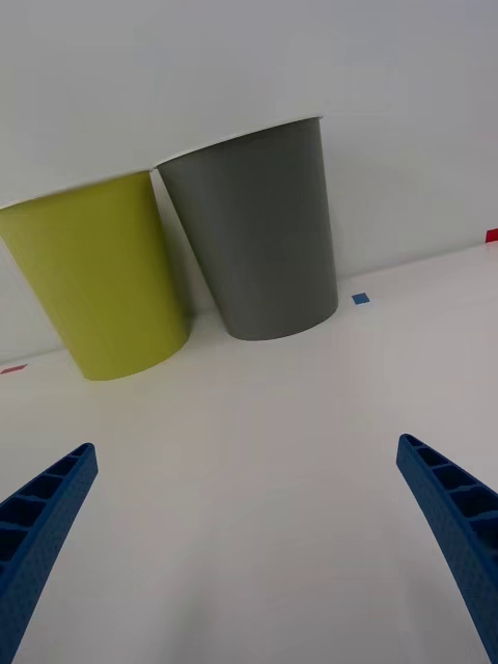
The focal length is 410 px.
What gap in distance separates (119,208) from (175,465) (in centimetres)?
29.2

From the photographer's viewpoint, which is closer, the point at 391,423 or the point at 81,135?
the point at 391,423

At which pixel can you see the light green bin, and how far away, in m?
(104, 280), 0.470 m

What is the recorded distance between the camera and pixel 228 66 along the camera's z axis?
52.3 cm

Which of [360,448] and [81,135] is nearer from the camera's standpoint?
[360,448]

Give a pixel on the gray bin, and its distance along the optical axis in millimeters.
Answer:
[259, 238], 448 millimeters

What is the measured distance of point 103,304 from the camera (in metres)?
0.480

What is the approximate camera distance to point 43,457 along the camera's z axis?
1.273 feet

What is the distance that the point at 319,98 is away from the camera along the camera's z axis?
1.770 feet

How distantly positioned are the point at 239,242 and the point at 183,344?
0.588 ft

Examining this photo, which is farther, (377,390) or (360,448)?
(377,390)

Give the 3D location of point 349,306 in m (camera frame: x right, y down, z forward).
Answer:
(0.134, -0.035, 0.537)

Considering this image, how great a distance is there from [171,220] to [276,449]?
1.340 feet

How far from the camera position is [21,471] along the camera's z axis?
0.375m

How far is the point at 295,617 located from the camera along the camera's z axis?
0.627ft

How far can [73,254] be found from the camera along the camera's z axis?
1.478 feet

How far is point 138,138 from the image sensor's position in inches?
22.08

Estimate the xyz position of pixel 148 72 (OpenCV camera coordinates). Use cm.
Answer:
(-12.9, -34.1, 52.6)

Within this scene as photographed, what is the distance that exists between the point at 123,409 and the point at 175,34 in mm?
466
